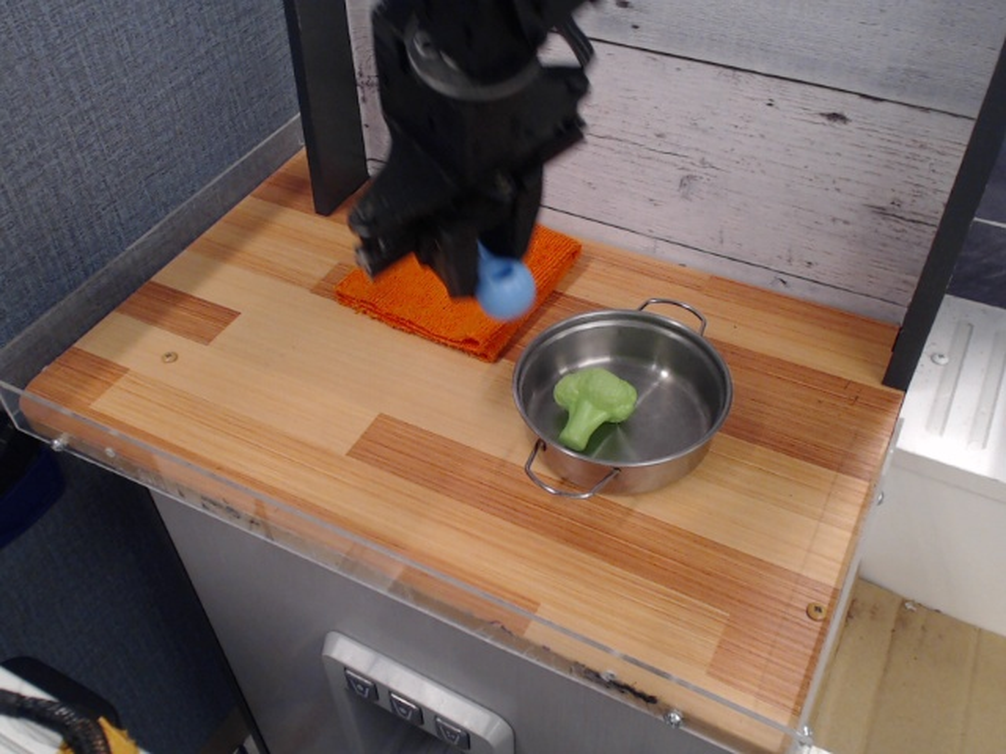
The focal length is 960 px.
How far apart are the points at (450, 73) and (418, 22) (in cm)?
1.7
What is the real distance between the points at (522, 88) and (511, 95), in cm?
0.5
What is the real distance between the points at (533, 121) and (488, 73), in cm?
5.7
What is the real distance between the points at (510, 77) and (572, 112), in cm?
7.6
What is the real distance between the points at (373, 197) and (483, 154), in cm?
3.9
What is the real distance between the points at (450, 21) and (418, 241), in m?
0.086
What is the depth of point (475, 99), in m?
0.280
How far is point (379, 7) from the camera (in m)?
0.299
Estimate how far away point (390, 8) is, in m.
0.295
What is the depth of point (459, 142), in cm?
30.1
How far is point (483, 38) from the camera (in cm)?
26.5
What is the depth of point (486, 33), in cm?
26.3
